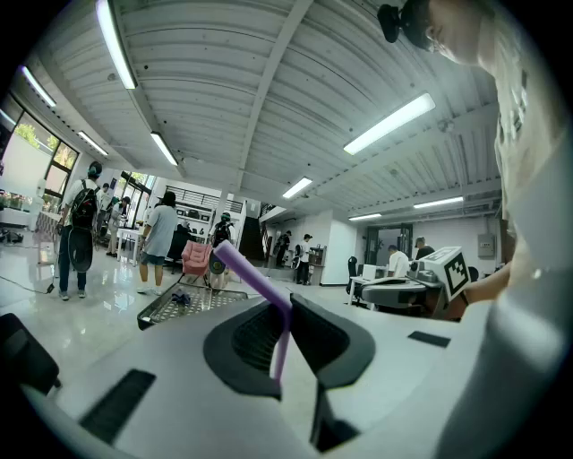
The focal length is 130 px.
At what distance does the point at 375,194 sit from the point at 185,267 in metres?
4.818

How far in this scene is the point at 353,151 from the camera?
5.170 ft

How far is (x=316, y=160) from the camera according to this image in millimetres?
2445

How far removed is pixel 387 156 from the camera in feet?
5.981

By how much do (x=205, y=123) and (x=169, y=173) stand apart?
3025 mm

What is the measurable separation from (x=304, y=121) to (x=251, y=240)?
6127 mm

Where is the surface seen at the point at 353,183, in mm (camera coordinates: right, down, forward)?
(1598, -1099, 2955)

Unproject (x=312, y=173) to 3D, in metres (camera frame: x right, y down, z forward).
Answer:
(0.586, -1.277, 2.938)

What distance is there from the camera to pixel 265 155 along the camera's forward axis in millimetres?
2562

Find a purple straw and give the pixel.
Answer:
[247,274]

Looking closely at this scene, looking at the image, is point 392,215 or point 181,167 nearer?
point 181,167

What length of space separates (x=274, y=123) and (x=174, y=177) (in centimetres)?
411.3

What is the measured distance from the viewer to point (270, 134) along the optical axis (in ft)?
6.441

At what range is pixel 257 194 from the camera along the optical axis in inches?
181.22

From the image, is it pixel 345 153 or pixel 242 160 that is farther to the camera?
pixel 242 160

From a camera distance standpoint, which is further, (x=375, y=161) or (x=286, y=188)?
(x=286, y=188)

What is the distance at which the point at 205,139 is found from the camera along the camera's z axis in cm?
214.4

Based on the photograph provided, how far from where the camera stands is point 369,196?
11.190ft
